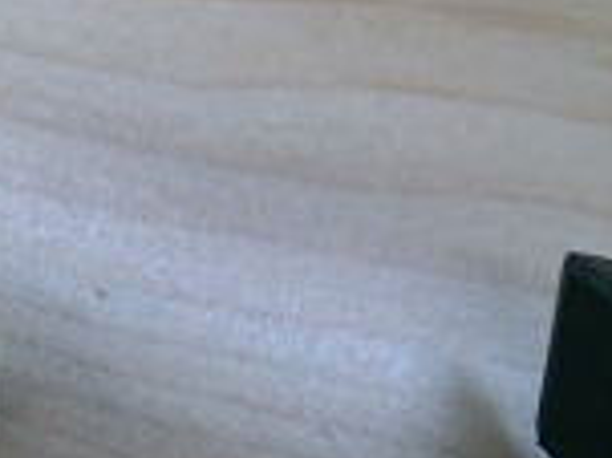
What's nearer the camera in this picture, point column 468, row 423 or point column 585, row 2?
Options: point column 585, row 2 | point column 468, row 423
point column 468, row 423

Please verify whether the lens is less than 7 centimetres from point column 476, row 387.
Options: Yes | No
No

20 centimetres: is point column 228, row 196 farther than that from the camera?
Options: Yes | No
No

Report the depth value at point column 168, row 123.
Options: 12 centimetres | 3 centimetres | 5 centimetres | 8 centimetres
12 centimetres

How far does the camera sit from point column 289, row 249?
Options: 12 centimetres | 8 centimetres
12 centimetres

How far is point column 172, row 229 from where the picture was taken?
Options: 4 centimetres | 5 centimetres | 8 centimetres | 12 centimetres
12 centimetres

